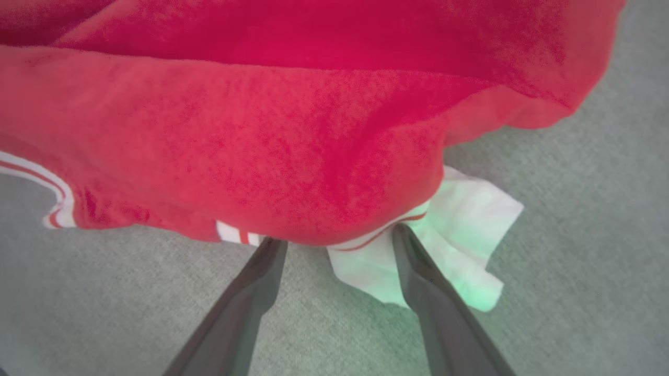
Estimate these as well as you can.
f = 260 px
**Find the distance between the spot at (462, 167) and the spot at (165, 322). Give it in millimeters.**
approx. 171 millimeters

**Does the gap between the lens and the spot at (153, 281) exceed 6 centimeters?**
yes

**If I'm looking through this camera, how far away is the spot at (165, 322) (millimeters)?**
approx. 137 millimeters

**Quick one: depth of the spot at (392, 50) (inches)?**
approx. 3.9 inches

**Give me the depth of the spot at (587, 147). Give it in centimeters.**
approx. 11.5 centimeters

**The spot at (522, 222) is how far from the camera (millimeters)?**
approx. 115 millimeters

